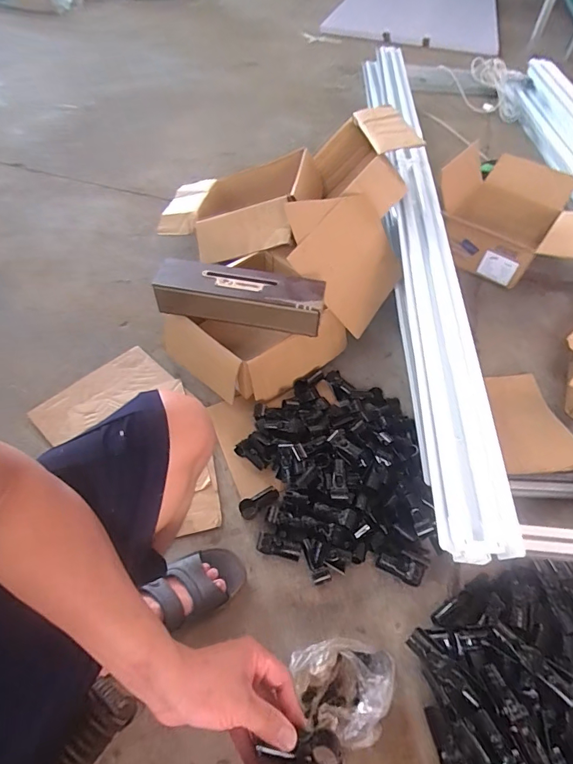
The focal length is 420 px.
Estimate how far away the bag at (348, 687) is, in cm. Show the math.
Opposite edges: (343, 638), (343, 749)
Actual size ≈ 17.1 cm
Size in the image = 749 - 638 = 111 px
Distance from the camera = focal length · actual size / size in the image = 420 · 17.1 / 111 = 64.7 cm
